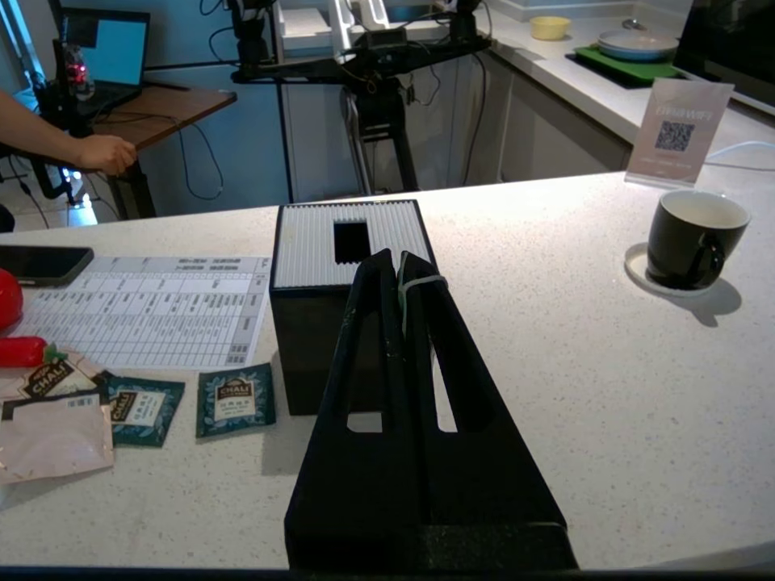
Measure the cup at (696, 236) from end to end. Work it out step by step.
Physical span ~ 11.9 cm
Endpoints: (682, 289), (709, 193)
Span in the image = sqrt((709 - 682)**2 + (289 - 193)**2) = 100 px
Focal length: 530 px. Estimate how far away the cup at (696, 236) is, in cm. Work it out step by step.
Depth = focal length * physical span / span in the image = 530 * 11.9 / 100 = 63.1 cm
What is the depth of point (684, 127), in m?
0.772
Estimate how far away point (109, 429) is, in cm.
47.0
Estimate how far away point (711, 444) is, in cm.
45.4
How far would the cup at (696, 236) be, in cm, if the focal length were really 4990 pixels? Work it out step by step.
Depth = focal length * physical span / span in the image = 4990 * 11.9 / 100 = 593.8 cm
